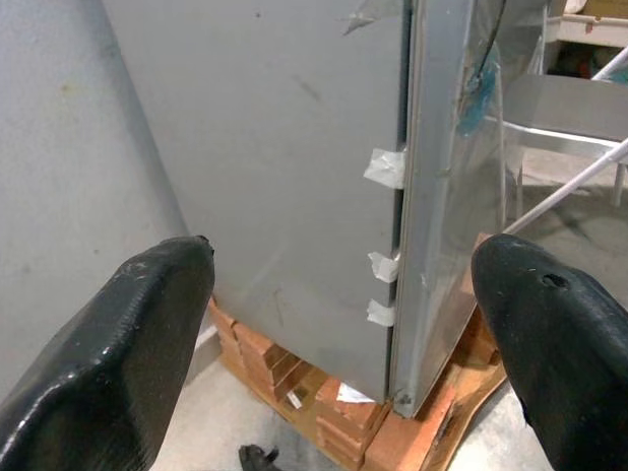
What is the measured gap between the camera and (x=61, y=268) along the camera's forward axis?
621mm

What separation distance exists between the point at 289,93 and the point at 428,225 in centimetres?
17.5

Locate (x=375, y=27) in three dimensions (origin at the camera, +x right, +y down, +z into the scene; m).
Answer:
(0.043, -0.146, 0.289)

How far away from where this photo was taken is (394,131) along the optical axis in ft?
1.085

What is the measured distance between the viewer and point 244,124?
0.443 metres

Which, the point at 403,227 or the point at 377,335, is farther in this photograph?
the point at 377,335

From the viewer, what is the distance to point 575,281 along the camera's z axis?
0.232 ft

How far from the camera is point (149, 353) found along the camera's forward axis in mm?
66

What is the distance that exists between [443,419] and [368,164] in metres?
0.597

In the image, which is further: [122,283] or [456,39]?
[456,39]

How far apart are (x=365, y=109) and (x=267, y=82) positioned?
0.350ft

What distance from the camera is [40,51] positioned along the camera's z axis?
0.506m

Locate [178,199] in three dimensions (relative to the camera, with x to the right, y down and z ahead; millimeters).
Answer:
(-214, -56, 654)

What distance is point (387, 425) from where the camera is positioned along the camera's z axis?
2.480 ft

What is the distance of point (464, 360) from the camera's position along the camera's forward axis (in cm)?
90.6

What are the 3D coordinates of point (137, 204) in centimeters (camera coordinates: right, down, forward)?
(-28.7, -5.0, 67.6)

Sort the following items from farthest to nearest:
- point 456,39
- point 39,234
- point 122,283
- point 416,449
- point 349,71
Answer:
1. point 416,449
2. point 39,234
3. point 349,71
4. point 456,39
5. point 122,283

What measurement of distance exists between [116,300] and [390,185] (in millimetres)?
321

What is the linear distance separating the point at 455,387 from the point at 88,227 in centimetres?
75.6

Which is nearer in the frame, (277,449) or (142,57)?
(142,57)

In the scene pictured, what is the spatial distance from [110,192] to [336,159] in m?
0.414

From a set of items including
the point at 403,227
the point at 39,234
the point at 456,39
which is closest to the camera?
the point at 456,39

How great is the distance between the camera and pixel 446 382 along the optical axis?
87.4 cm
